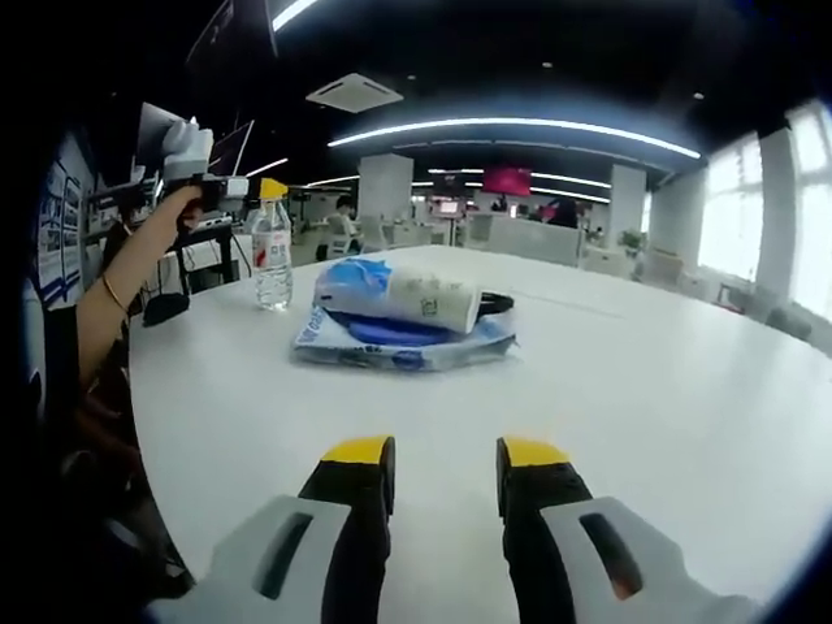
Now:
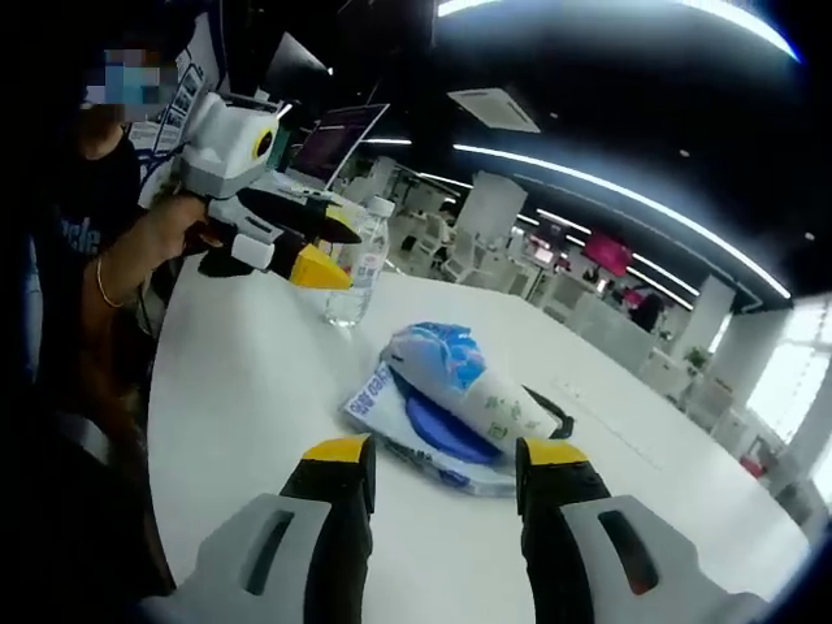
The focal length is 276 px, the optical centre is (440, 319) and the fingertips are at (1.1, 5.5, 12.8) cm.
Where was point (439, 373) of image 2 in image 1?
[363, 290]
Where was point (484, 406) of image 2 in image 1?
[407, 291]
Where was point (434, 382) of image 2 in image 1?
[362, 299]
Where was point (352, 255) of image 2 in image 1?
[263, 241]
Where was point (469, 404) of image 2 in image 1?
[395, 297]
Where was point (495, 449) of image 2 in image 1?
[441, 328]
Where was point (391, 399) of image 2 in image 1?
[332, 327]
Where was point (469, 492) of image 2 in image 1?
[428, 368]
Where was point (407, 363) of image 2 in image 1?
[336, 297]
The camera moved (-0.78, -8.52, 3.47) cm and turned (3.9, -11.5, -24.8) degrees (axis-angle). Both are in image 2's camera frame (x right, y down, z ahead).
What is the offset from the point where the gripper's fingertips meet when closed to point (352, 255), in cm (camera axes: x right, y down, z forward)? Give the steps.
Same point in image 1: (263, 241)
Lens distortion: too large to triangulate
Depth by eye ≈ 31.9 cm
Right of the camera ≈ -10.7 cm
Down from the camera ≈ -7.8 cm
Offset = (right, down, depth) - fingertips = (-10.7, -7.8, 31.9) - (1.1, 5.5, 12.8) = (-11.8, -13.3, 19.1) cm
Would closing now pinch that exact spot? no
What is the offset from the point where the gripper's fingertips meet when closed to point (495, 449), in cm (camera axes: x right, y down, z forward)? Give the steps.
Same point in image 1: (441, 328)
Lens distortion: too large to triangulate
Depth by eye ≈ 23.8 cm
Right of the camera ≈ 5.3 cm
Down from the camera ≈ 12.3 cm
Offset = (right, down, depth) - fingertips = (5.3, 12.3, 23.8) - (1.1, 5.5, 12.8) = (4.2, 6.8, 11.0) cm
Would closing now pinch that exact spot? no
